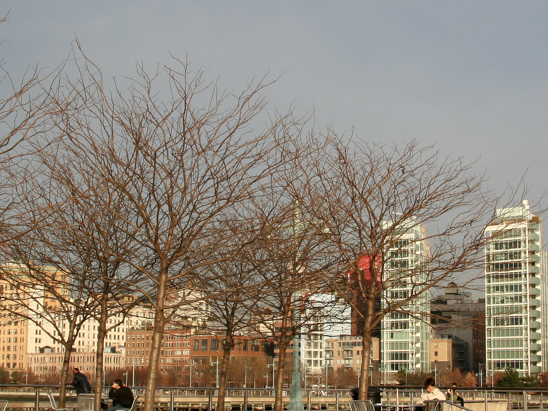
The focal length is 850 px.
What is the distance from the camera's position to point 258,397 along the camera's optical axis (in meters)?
52.7

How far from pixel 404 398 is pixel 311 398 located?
6.76m

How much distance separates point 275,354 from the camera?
24.5m

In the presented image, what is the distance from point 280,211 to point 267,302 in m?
2.75

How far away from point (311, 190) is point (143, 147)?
693 cm

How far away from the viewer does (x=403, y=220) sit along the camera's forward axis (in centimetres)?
1961

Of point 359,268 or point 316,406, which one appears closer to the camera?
point 359,268

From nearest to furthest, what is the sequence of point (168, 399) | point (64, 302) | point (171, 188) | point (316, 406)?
point (171, 188) < point (64, 302) < point (168, 399) < point (316, 406)

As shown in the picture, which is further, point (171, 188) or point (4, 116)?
point (171, 188)

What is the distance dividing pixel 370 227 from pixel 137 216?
6.64 m

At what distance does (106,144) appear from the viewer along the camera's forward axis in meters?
14.4

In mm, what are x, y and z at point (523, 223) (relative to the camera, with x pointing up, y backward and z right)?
(-449, -20850, 6149)

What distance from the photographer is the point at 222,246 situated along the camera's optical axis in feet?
53.2

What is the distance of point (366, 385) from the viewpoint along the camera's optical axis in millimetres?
18208

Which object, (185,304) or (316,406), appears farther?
(316,406)

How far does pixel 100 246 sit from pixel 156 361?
19.1 ft

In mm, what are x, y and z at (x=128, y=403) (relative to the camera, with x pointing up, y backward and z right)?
(-4425, -18824, -3246)

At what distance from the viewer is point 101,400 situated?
60.3ft

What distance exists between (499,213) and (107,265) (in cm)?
984

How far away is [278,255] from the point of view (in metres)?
19.2

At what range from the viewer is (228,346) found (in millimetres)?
22442

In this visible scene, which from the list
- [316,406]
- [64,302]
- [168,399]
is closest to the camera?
[64,302]

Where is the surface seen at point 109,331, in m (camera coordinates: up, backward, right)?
(-2.84, -19.09, -3.71)
